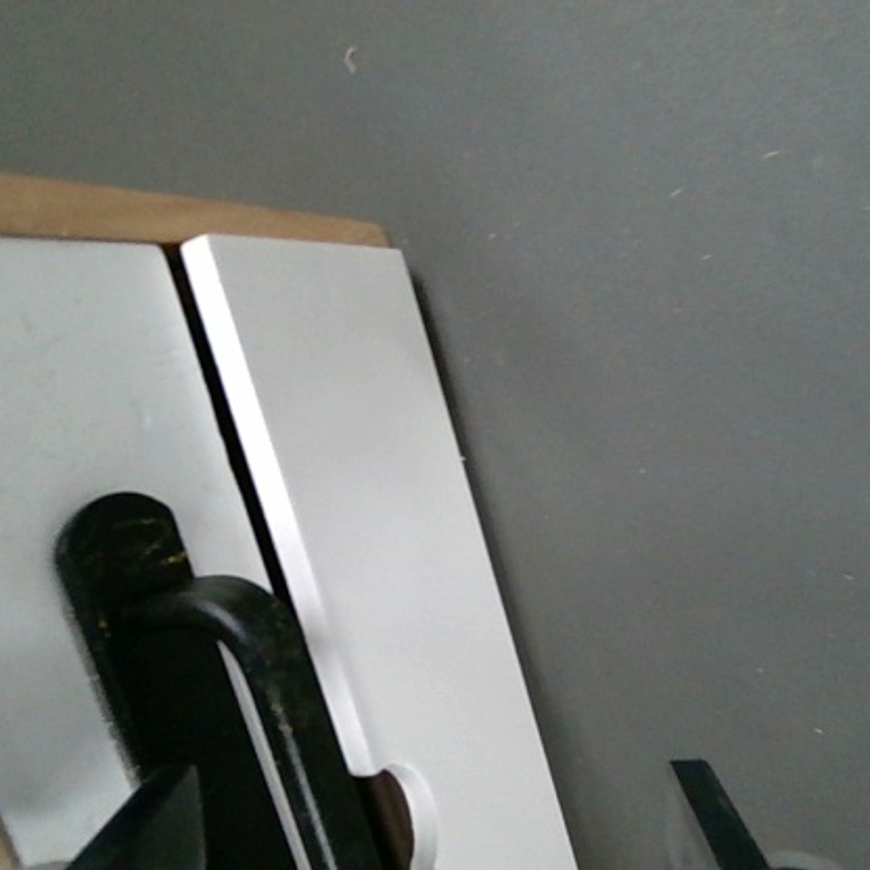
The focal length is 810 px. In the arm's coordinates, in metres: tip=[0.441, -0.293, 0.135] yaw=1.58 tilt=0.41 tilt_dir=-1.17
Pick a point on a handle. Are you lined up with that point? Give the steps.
Handle: at (241, 753)
Where the gripper would land: (610, 587)
Error right in the picture ≈ -0.042 m
Error up in the picture ≈ 0.010 m, after correcting for the viewing angle (in raw pixels, the point is below the landing spot)
Picture right, in the arm's axes = (cos(yaw), sin(yaw)) = (cos(1.58), sin(1.58)) = (-0.009, 1.000)
Picture up, in the arm's axes = (-sin(yaw), cos(yaw)) = (-1.000, -0.009)
Move = error right · picture right + error up · picture up = -0.042 · (-0.009, 1.000) + 0.010 · (-1.000, -0.009) = (-0.010, -0.042) m
Goal = tip + move = (0.441, -0.293) + (-0.010, -0.042) = (0.431, -0.335) m
Length of the move = √((-0.010)² + (-0.042)²) = 0.043 m
Lined up (within 0.02 m)? 0.043 ≥ 0.02, so no
